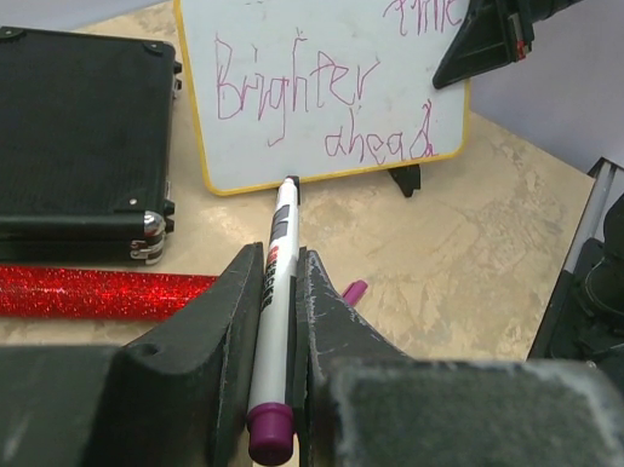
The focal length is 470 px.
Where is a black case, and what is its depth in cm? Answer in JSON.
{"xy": [39, 165], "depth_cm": 40.7}
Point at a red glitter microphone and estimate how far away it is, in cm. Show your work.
Pixel: (15, 290)
Opposite edges: (98, 318), (99, 270)
Apparent size = √((99 − 98)² + (318 − 270)²) = 48 px
True size ≈ 3.7 cm
Distance from the camera = focal length × true size ÷ apparent size = 470 × 3.7 ÷ 48 = 36.2 cm
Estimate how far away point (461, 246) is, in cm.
52.5
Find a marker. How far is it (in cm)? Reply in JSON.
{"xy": [270, 418], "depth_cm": 8.8}
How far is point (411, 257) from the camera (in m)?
0.500
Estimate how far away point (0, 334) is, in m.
0.361
